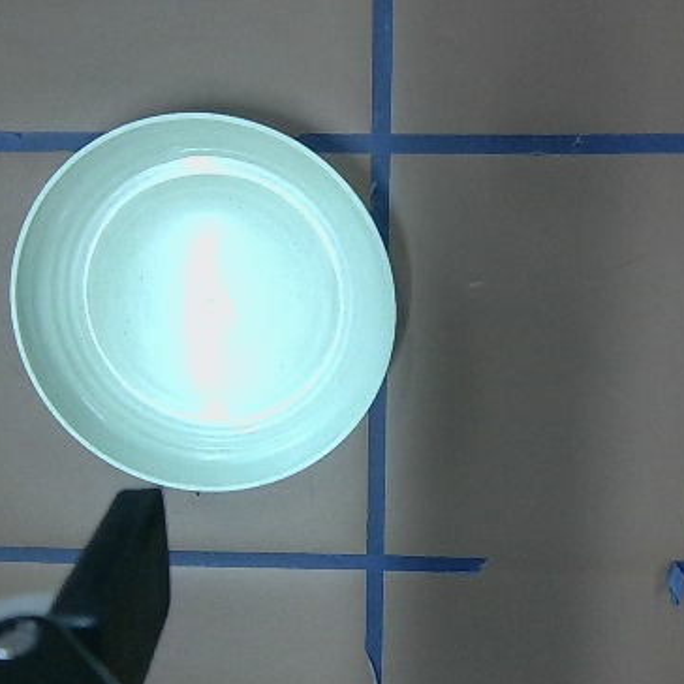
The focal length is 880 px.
Measured across, the plate at (205, 290) comes to 19.5 cm.
